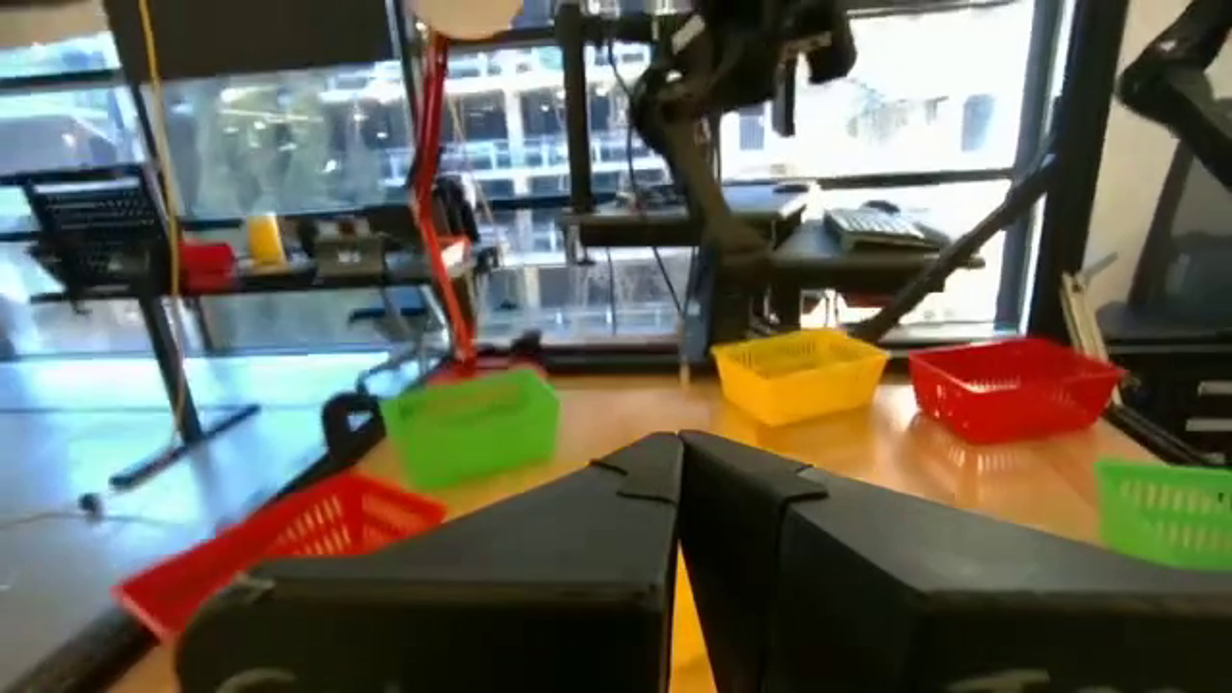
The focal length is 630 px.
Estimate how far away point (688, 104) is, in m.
0.57
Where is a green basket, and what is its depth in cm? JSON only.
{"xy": [472, 426], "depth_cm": 55.3}
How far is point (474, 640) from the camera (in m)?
0.04
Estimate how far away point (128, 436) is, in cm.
317.9
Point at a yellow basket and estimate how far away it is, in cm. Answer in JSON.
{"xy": [797, 376], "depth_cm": 61.2}
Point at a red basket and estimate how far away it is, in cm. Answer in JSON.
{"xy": [1011, 391], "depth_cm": 54.3}
